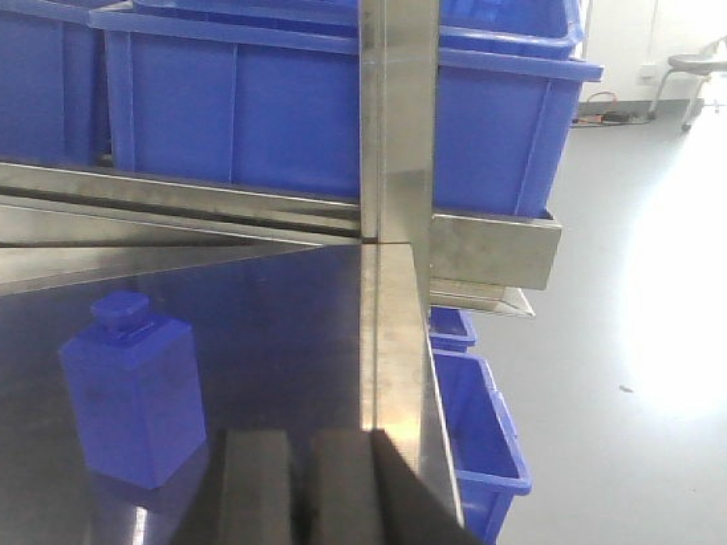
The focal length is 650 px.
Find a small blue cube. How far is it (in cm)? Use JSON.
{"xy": [130, 367], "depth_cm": 29.3}
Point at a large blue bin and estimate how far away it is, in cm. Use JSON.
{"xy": [486, 497], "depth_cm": 97.7}
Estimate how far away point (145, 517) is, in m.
0.283
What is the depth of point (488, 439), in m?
1.140
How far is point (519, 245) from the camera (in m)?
0.640
